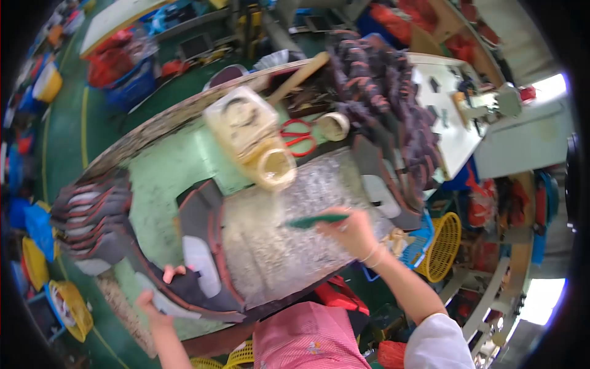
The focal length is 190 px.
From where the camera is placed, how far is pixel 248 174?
40.5 centimetres

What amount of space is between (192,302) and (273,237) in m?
0.22

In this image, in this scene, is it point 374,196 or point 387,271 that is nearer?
point 387,271

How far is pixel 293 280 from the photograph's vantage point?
40.4 cm

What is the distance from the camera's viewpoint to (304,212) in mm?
428

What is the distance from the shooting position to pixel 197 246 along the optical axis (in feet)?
1.09

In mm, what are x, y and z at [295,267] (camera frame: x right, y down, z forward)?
(16, 195, 408)

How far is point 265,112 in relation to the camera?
330mm

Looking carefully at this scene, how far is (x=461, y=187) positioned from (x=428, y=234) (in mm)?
1506

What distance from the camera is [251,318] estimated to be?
38.7 cm

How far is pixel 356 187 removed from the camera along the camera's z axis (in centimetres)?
46.0

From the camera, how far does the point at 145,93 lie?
98.2cm

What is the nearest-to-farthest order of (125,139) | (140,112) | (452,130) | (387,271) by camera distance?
(387,271) < (125,139) < (452,130) < (140,112)

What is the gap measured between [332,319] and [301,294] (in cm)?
28.6

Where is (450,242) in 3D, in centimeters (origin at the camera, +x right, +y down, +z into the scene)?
(152.0, 56.4, 124.8)

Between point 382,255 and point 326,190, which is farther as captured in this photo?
point 326,190

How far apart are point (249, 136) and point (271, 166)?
89mm

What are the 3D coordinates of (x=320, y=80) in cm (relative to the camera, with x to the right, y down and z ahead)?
(9.1, -28.9, 48.3)

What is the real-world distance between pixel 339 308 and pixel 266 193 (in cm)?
59.8

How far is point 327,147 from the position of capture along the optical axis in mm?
474

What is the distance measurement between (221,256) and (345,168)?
0.35 meters

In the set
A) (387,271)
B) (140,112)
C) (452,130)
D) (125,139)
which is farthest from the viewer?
(140,112)

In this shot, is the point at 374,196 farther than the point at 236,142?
Yes
